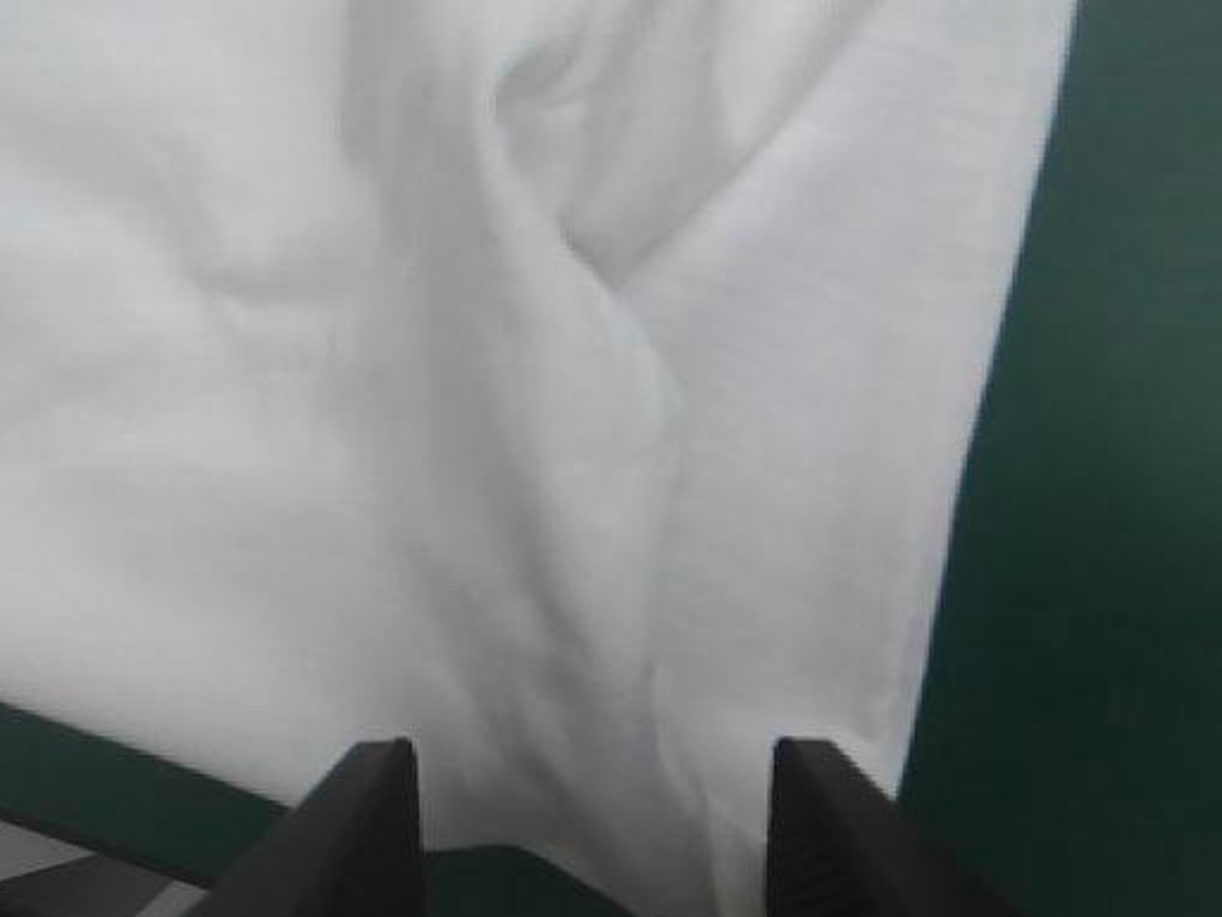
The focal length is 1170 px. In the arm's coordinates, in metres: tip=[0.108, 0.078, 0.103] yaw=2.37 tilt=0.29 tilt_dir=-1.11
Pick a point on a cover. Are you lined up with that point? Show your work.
Cover: pixel (789, 501)
Going straight down, the gripper lands at: (639, 722)
Gap right in the image ≈ 0.017 m
Gap up in the image ≈ 0.030 m
Image right, in the arm's axes = (cos(yaw), sin(yaw)) = (cos(2.37), sin(2.37)) = (-0.717, 0.697)
Image up, in the arm's axes = (-sin(yaw), cos(yaw)) = (-0.697, -0.717)
Move = gap right × image right + gap up × image up = 0.017 × (-0.717, 0.697) + 0.030 × (-0.697, -0.717) = (-0.033, -0.010) m
New position = tip + move = (0.108, 0.078) + (-0.033, -0.010) = (0.075, 0.068) m
Length of the move = √((-0.033)² + (-0.010)²) = 0.034 m
Lined up (within 0.02 m)? 0.034 ≥ 0.02, so no
